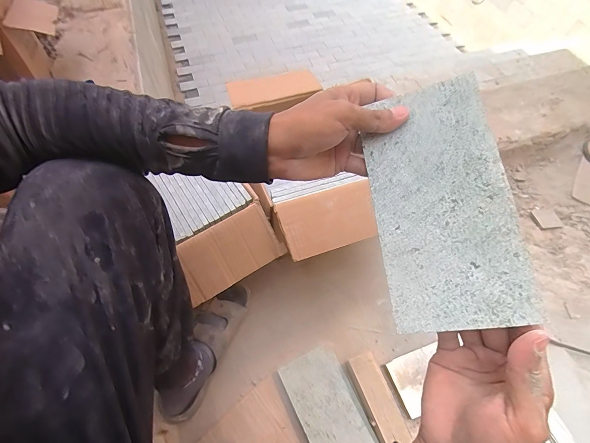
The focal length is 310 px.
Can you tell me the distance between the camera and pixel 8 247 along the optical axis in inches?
9.53

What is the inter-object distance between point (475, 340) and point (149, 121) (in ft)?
1.054

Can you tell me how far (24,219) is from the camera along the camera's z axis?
23.9 centimetres

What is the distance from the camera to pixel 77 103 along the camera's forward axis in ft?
0.831

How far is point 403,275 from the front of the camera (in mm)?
245

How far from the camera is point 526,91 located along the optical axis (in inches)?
42.26

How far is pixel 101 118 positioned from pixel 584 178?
130.8 centimetres

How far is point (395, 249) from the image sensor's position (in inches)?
9.88

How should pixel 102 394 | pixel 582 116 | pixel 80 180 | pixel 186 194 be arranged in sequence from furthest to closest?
pixel 582 116 → pixel 186 194 → pixel 102 394 → pixel 80 180

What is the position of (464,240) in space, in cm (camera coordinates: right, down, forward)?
(12.8, 1.4, 23.4)

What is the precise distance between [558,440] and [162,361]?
670 mm

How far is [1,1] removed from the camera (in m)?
0.844

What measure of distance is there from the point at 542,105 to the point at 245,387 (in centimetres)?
126.3

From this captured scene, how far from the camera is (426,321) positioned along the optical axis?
23.3 cm

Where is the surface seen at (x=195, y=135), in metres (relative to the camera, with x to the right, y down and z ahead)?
(-0.080, -0.069, 0.249)

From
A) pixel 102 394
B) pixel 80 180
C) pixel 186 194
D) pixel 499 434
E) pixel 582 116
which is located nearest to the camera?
pixel 499 434

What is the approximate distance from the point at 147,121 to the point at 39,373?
22.5 centimetres

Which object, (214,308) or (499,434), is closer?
(499,434)

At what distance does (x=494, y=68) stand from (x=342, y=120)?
1637 mm

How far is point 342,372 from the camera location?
23.52 inches

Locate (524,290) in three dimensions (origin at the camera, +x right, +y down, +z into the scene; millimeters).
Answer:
(158, 47, 214)

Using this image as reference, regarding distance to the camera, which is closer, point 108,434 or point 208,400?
point 108,434

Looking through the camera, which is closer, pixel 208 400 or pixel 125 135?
pixel 125 135
